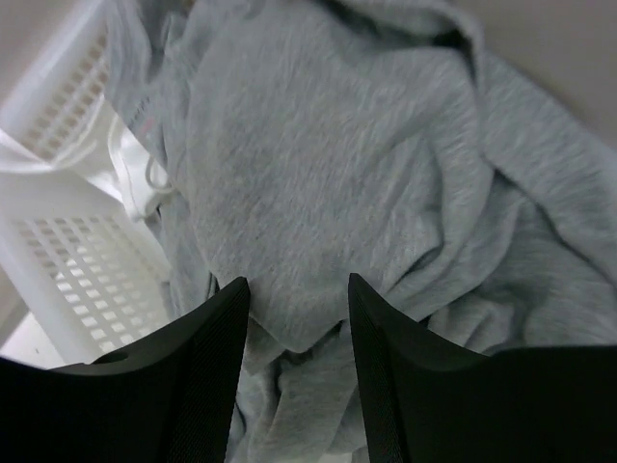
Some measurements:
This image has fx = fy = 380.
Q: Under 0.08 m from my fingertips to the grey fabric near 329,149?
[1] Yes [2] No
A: 1
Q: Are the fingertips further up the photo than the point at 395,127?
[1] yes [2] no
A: 2
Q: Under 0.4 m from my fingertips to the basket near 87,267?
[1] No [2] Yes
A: 2
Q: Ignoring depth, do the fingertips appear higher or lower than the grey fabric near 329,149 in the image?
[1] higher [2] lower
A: 2
